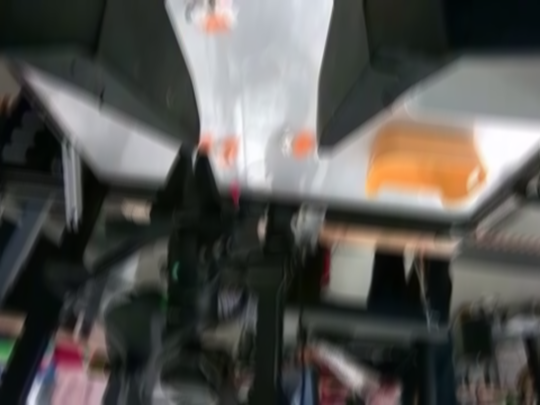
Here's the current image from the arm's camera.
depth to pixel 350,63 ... 6.8 cm
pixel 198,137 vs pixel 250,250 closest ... Pixel 198,137
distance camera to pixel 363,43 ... 5.9 cm
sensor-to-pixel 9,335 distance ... 188.5 cm
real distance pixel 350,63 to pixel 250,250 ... 32.5 cm
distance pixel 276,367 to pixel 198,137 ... 56.3 cm
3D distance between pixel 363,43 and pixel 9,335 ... 235.3 cm
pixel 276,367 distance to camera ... 59.1 cm
